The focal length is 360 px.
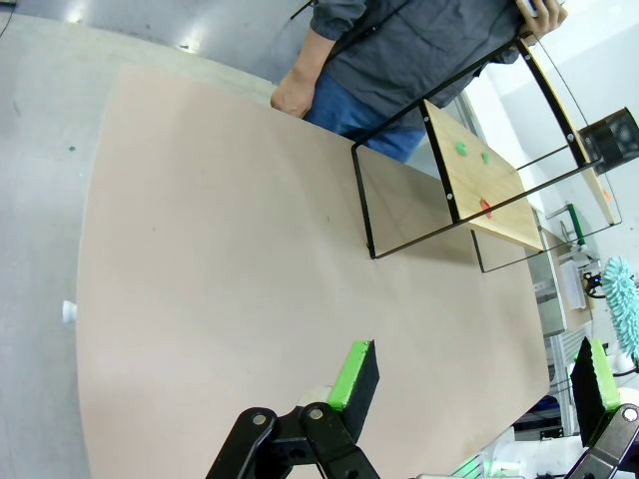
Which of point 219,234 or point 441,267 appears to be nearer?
point 219,234

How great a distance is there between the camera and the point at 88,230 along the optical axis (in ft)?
0.967

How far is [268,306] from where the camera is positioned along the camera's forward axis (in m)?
0.447

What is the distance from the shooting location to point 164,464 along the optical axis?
269 mm

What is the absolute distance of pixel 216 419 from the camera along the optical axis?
33.1 cm

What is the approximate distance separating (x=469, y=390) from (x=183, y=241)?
2.001 feet

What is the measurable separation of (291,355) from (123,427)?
23.1 centimetres

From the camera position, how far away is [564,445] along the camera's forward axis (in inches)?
28.34

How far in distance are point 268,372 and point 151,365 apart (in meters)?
0.145

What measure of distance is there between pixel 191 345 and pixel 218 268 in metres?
0.100

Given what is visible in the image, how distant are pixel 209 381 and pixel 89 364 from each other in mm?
127

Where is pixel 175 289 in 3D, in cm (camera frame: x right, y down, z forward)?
(-15.8, 3.3, 35.2)

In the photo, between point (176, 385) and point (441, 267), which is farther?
point (441, 267)

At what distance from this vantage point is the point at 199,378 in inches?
13.22

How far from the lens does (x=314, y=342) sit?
48.4 cm

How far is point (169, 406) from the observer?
11.74 inches

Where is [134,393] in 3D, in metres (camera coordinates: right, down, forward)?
(-0.174, 0.122, 0.278)

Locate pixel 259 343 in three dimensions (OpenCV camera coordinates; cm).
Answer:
(-8.0, 10.2, 41.4)

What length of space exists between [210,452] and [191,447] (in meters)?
0.022

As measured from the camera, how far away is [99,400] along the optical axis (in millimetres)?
249
